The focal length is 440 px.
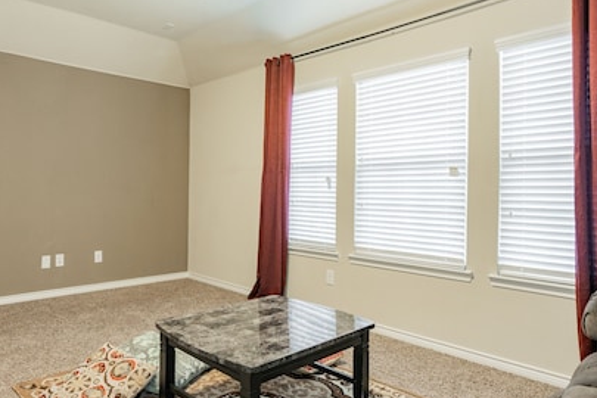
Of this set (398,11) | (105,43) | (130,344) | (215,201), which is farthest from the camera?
(215,201)

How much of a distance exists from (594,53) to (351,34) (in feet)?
6.01

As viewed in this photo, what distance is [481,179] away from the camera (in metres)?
3.20

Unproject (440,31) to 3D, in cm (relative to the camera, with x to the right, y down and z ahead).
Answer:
(102, -124, 338)

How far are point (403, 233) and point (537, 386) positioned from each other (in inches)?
51.1

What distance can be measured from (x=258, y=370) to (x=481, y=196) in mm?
2131

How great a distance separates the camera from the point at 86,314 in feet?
12.6

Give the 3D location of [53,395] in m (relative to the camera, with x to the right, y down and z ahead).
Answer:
(-1.28, 1.03, 2.17)

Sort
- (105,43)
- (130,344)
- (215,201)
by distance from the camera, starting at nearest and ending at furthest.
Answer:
1. (130,344)
2. (105,43)
3. (215,201)

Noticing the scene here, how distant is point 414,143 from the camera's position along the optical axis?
3.56 metres

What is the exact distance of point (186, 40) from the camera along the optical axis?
4858 mm

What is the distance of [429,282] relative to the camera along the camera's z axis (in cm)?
346

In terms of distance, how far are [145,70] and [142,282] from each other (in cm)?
255

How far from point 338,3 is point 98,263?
12.0ft

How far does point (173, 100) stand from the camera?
215 inches

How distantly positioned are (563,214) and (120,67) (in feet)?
14.5

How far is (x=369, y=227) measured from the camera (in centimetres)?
386

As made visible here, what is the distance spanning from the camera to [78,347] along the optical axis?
10.1ft

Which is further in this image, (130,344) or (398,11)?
(398,11)

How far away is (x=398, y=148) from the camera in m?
3.66

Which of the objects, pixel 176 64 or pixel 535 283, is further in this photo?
pixel 176 64

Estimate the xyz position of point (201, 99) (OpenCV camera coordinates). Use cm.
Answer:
(-126, -127, 548)

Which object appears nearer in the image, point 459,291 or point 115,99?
point 459,291
